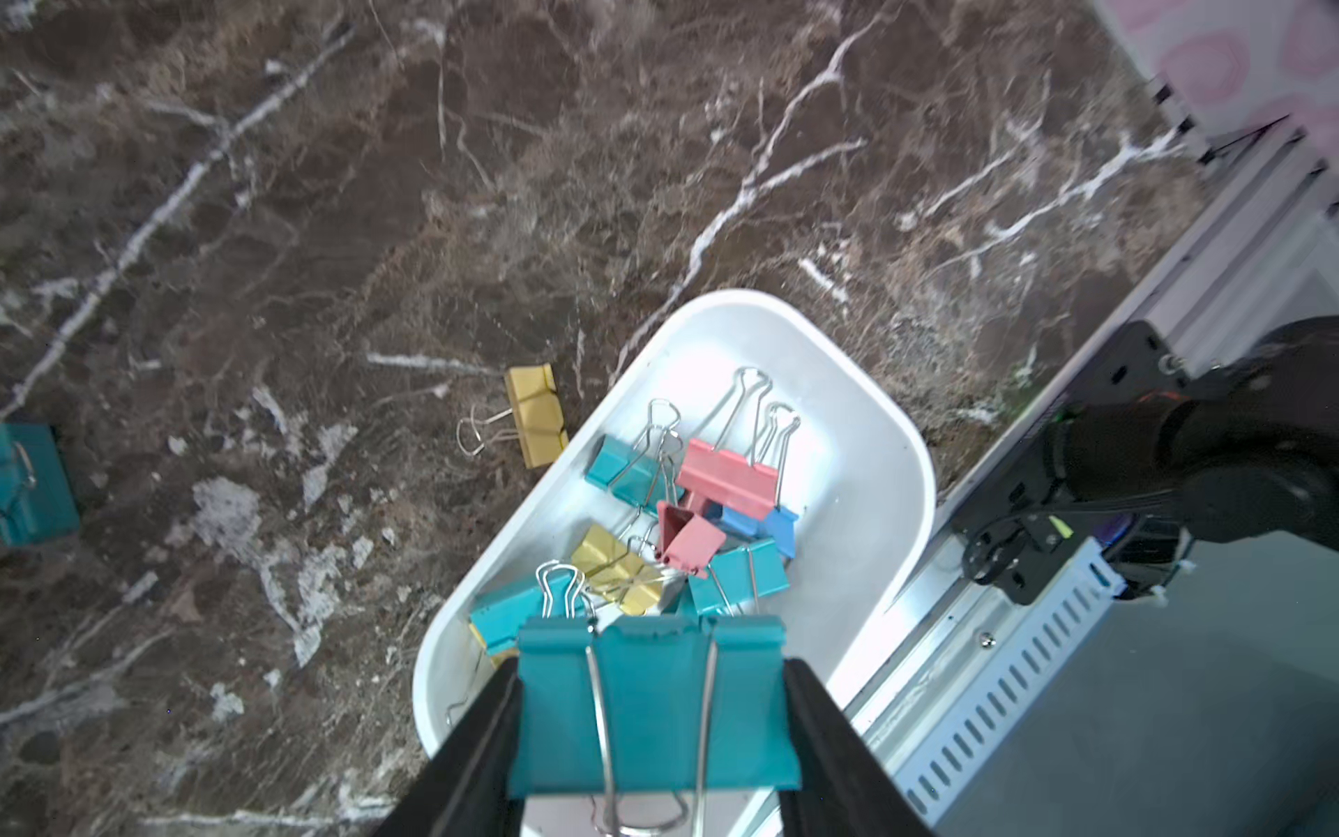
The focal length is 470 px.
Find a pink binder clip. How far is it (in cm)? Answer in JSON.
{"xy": [727, 478], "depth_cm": 24.6}
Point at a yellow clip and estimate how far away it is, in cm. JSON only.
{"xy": [611, 565], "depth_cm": 24.8}
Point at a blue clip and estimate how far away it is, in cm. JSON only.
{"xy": [648, 652], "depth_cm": 8.0}
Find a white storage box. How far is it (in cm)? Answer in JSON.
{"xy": [858, 489], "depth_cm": 27.6}
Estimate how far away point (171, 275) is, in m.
0.246
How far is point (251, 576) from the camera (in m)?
0.244
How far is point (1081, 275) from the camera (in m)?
0.330
